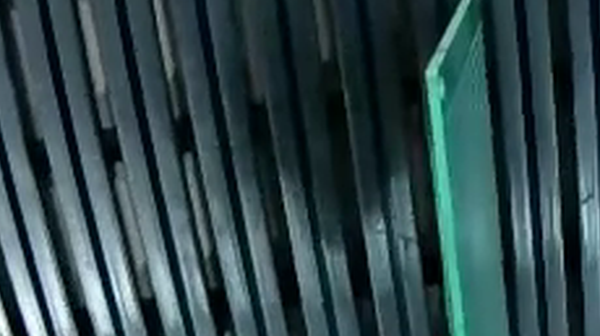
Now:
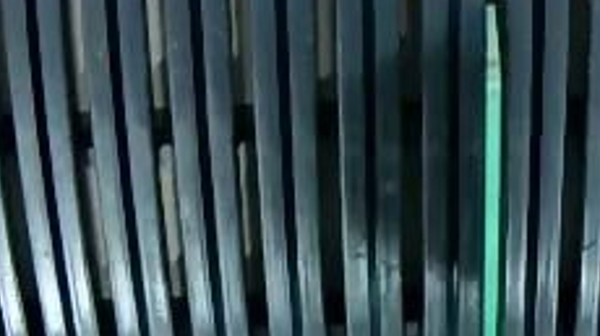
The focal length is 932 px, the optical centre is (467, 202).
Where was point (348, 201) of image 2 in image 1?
[362, 182]
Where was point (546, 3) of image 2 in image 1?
out of view
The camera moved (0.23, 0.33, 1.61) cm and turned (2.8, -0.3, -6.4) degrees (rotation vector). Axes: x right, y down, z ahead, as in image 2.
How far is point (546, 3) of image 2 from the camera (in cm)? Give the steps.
In image 1: out of view, so can't triangulate
Estimated depth ≈ 17.1 cm
